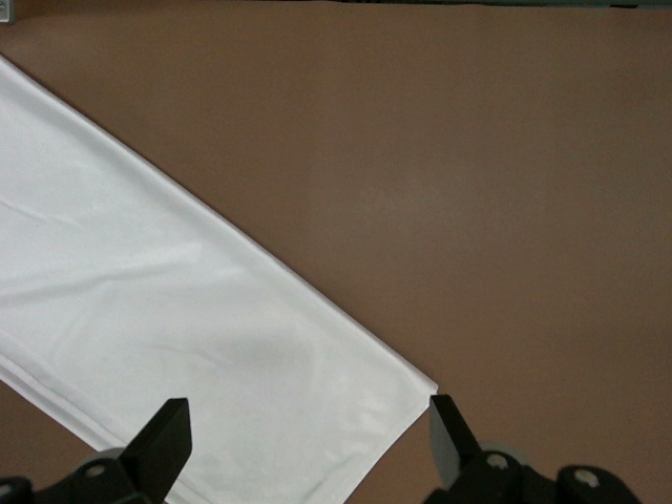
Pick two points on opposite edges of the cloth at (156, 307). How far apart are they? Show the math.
Actual span ≈ 36.5 cm
Edges: (66, 428), (222, 220)
Span in the image = √((222 - 66)² + (428 - 220)²) = 260 px
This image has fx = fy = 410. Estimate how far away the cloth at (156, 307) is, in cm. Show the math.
Depth = focal length · actual span / span in the image = 410 · 36.5 / 260 = 57.6 cm
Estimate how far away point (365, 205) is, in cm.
56.0
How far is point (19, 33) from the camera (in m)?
0.556
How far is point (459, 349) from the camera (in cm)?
56.4
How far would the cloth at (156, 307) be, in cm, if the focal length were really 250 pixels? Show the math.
Depth = focal length · actual span / span in the image = 250 · 36.5 / 260 = 35.1 cm
